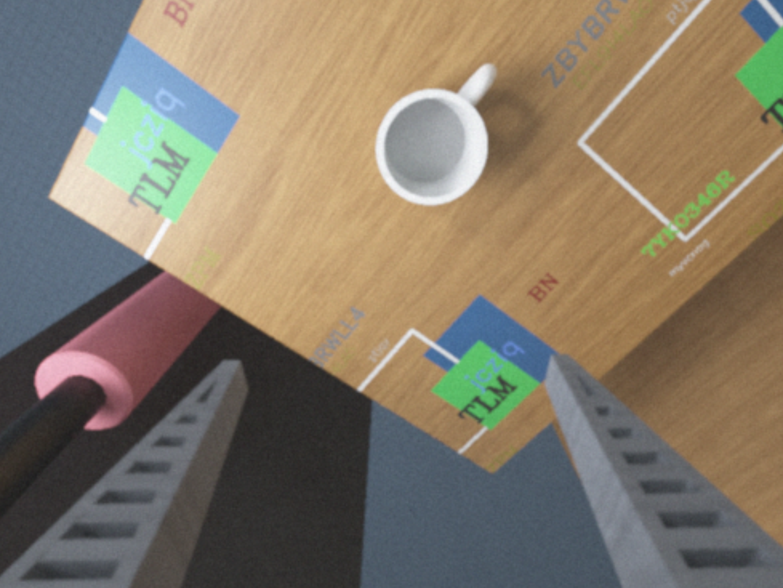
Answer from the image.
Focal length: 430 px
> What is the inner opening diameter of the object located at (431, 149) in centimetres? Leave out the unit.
6.4
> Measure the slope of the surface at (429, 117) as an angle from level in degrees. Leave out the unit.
0
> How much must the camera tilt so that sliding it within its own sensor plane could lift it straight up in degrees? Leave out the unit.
66
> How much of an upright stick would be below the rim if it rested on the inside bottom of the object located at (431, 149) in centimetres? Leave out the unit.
6.0
